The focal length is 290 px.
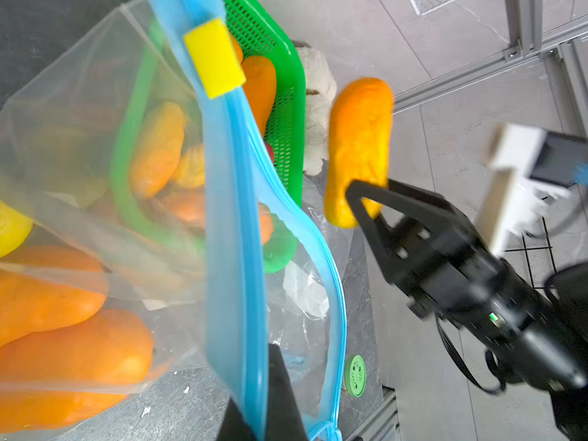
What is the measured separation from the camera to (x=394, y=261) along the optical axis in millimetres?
230

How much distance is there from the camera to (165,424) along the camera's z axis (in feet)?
1.095

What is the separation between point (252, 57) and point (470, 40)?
0.489 metres

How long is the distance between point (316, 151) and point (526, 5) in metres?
0.439

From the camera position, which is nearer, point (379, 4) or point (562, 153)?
point (562, 153)

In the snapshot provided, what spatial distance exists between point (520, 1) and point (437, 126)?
304 mm

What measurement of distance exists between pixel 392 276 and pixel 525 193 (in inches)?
3.87

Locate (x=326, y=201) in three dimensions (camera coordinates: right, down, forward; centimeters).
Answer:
(2.7, -1.7, 25.5)

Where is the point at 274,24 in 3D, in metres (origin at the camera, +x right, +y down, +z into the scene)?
(-0.033, -0.295, 0.443)

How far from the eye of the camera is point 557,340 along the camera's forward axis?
22.2cm

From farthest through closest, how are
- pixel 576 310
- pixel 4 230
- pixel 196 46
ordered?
pixel 576 310, pixel 4 230, pixel 196 46

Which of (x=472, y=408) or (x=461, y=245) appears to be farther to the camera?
(x=472, y=408)

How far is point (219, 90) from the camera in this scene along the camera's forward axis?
0.070 m

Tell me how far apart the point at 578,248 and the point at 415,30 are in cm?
52.3

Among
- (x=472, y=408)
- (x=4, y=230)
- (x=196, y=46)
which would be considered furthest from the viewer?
(x=472, y=408)

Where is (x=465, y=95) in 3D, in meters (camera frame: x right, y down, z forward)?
(0.429, -0.301, 0.769)

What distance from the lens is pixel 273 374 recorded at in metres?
0.081

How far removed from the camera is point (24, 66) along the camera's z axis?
10.01 inches

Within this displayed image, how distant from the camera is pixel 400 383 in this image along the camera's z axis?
836 mm

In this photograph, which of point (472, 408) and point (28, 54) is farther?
point (472, 408)

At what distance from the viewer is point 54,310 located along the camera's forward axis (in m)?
0.187

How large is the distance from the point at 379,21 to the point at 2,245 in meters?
0.643

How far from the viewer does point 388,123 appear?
0.236 m
